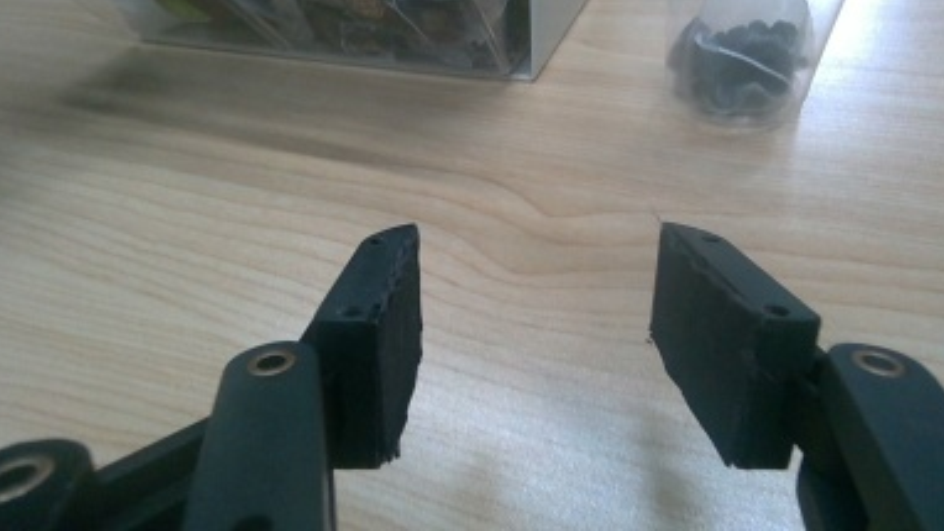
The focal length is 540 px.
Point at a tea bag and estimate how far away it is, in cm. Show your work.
Pixel: (740, 55)
Opposite edges: (704, 2), (805, 64)
Span in pixels = √((805 − 704)² + (64 − 2)²) = 119 px
True span ≈ 3.9 cm
Depth = focal length × true span / span in pixels = 540 × 3.9 / 119 = 17.7 cm
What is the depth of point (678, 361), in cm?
9.3
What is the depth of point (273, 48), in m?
0.273
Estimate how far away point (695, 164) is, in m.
0.182
